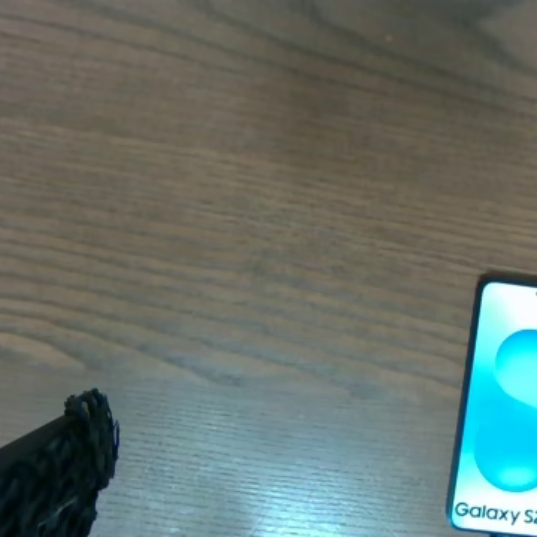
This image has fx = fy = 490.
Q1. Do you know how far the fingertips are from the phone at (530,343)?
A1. approx. 24.1 cm

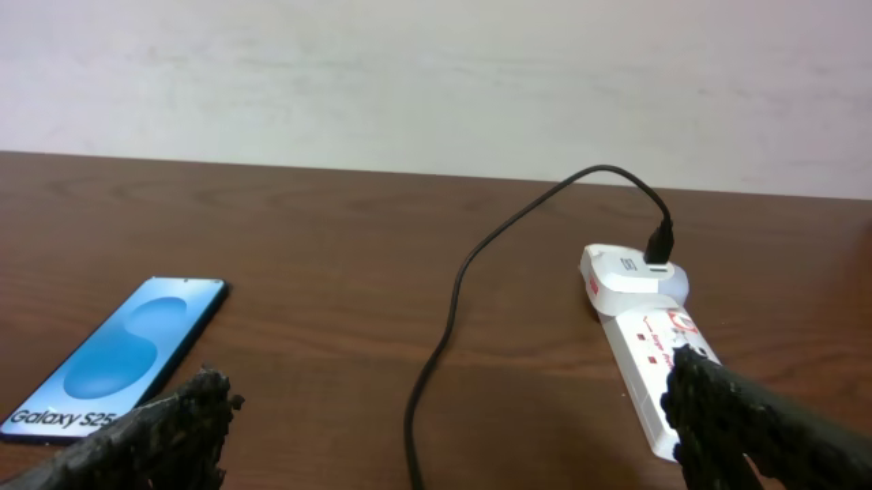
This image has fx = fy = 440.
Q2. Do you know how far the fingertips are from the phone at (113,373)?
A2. approx. 29.5 cm

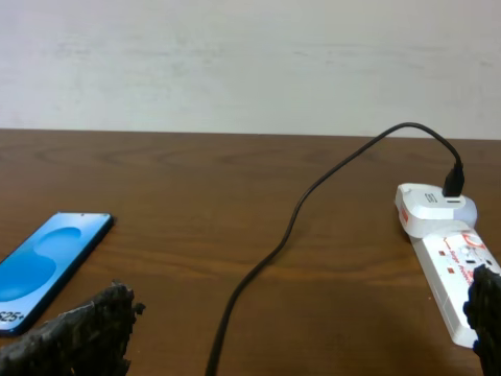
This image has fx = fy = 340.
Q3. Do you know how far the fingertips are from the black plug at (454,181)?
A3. approx. 28.7 cm

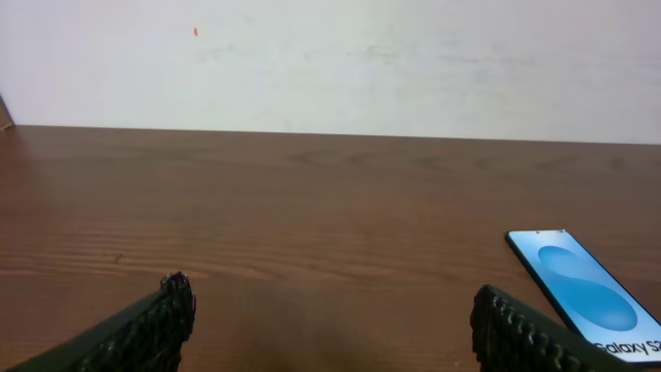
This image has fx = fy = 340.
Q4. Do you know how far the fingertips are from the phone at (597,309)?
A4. approx. 31.3 cm

